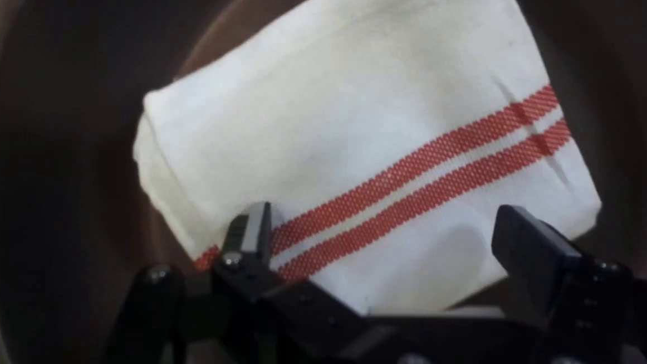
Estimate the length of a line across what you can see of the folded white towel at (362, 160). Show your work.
True span ≈ 15.3 cm
Edge pixels: (191, 256), (543, 60)
Span in the image = √((543 - 191)² + (256 - 60)²) = 403 px
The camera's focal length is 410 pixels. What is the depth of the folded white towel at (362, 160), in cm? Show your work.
Distance from the camera = focal length · true span / span in the image = 410 · 15.3 / 403 = 15.6 cm
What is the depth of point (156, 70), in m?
0.172
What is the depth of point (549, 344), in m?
0.077
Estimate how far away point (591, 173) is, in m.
0.190
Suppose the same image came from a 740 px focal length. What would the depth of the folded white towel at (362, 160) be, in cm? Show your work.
Distance from the camera = focal length · true span / span in the image = 740 · 15.3 / 403 = 28.1 cm
